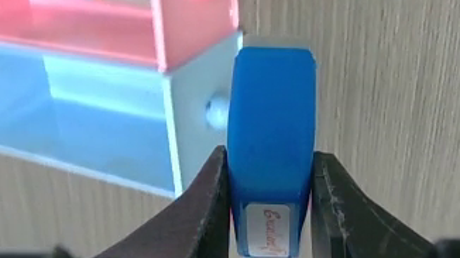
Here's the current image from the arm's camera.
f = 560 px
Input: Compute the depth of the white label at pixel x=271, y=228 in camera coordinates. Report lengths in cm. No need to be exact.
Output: Approx. 14 cm
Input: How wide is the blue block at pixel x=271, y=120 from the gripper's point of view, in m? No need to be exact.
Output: Approx. 0.02 m
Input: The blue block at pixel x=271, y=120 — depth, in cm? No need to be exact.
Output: Approx. 13 cm
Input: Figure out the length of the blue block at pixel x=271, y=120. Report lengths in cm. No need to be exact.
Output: Approx. 5 cm
